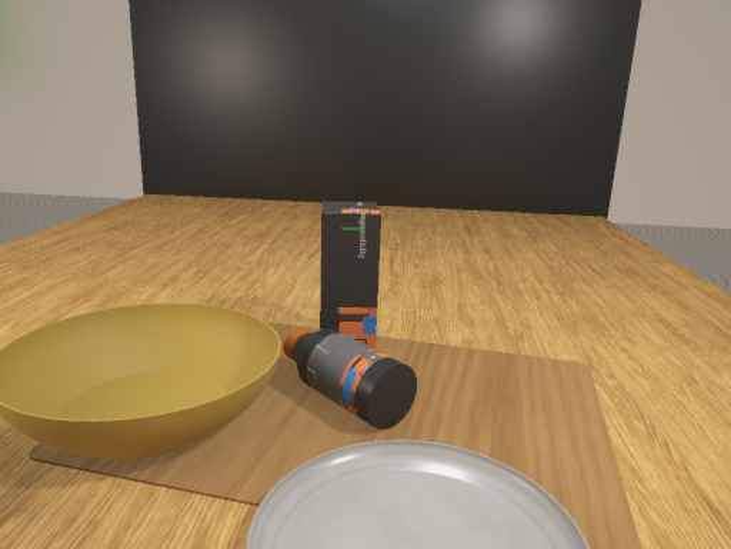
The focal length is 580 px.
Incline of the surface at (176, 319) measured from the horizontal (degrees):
66 degrees
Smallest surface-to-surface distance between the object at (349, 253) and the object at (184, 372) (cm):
5.8 centimeters
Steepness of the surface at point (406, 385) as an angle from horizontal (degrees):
90 degrees
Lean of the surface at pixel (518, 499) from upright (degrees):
62 degrees
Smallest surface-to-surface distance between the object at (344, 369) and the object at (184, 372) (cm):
2.2 centimeters
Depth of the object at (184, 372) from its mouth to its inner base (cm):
5.2 centimeters
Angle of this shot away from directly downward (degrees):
73 degrees
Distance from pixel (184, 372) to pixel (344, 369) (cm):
16.3 centimeters
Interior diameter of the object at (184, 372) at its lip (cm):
20.7 centimeters
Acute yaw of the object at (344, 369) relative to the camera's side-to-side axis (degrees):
48 degrees
